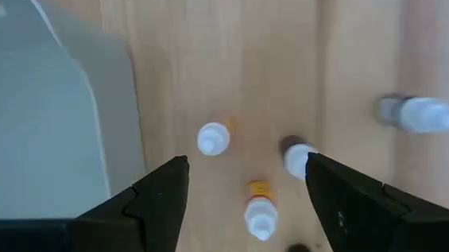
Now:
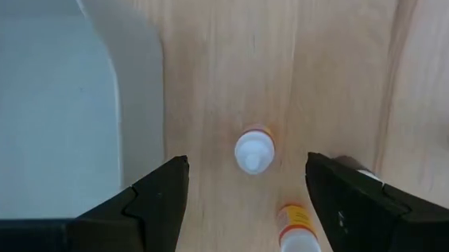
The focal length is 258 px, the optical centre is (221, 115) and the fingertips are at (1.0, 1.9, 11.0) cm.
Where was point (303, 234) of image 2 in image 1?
[263, 201]
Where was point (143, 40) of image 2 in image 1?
[112, 55]
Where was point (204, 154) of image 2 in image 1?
[178, 147]
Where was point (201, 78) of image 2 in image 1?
[167, 83]
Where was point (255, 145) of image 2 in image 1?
[214, 133]
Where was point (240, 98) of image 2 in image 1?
[202, 96]
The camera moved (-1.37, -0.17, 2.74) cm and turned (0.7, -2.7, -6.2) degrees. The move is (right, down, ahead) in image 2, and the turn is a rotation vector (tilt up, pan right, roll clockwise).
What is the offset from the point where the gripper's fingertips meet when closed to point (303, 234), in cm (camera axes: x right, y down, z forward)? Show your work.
In image 1: (263, 201)
Lens distortion: small
Without the rotation = (263, 201) rotated by (-0.7, 2.7, 6.2) degrees = (266, 210)
Disparity in x = 266 − 303 = -37 px
Pixels from centre = 266 − 221 = 45 px
Depth = (focal length × move right − pixels from centre × move ahead) / disparity = (258 × (-1.37) − 45 × 2.74) / (-37) = (-353.46 − 123.3) / (-37) = -476.76 / (-37) = 12.9 cm
Right of the camera = (x − centre x) × depth / focal length = (303 − 221) × 12.9 / 258 = 4.1 cm
Down from the camera = (y − centre y) × depth / focal length = (234 − 115) × 12.9 / 258 = 6.0 cm
From the fingertips = (right, down, depth) − fingertips = (4.1, 6.0, 12.9) − (1.0, 1.9, 11.0) = (3.1, 4.1, 1.9) cm
Would the fingertips close on that exact spot? no
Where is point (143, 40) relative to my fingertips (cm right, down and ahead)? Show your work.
In image 1: (112, 55)
Lens distortion: small
Without the rotation = (112, 55) rotated by (-0.7, 2.7, 6.2) degrees = (133, 49)
Disparity in x = 133 − 143 = -10 px
Pixels from centre = 133 − 221 = -88 px
Depth = (focal length × move right − pixels from centre × move ahead) / disparity = (258 × (-1.37) − (-88) × 2.74) / (-10) = (-353.46 − (-241.12)) / (-10) = -112.34 / (-10) = 11.2 cm
Right of the camera = (x − centre x) × depth / focal length = (143 − 221) × 11.2 / 258 = -3.4 cm
Down from the camera = (y − centre y) × depth / focal length = (40 − 115) × 11.2 / 258 = -3.3 cm
From the fingertips = (right, down, depth) − fingertips = (-3.4, -3.3, 11.2) − (1.0, 1.9, 11.0) = (-4.4, -5.2, 0.2) cm
Would the fingertips close on that exact spot? no
